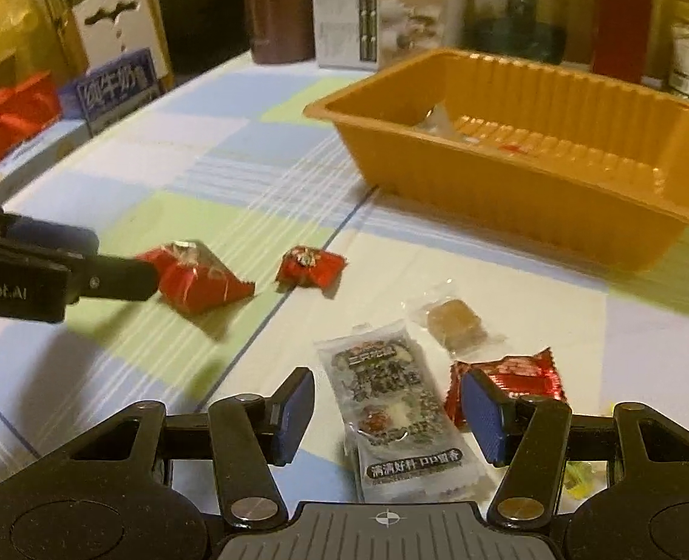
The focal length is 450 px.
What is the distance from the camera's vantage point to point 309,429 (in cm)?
19.4

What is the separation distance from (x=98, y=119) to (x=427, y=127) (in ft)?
2.64

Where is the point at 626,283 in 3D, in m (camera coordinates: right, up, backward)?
(0.167, -0.003, -0.234)

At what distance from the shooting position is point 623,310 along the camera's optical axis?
219 millimetres

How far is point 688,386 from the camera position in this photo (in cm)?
17.6

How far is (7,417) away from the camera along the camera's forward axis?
0.21 meters

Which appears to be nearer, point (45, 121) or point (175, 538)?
point (175, 538)

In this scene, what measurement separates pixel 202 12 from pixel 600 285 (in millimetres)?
1002

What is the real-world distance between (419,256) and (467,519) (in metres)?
0.23

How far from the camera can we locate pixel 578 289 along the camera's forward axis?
23.7cm

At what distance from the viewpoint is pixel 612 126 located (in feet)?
1.11

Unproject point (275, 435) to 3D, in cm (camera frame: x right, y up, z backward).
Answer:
(-1.5, -3.3, -9.2)

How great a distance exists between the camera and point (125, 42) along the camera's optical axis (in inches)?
50.14

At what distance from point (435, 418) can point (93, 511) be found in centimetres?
13.7

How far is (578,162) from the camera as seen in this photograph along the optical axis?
1.133 ft

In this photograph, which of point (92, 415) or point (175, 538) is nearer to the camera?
point (175, 538)

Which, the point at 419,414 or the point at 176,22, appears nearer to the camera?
the point at 419,414
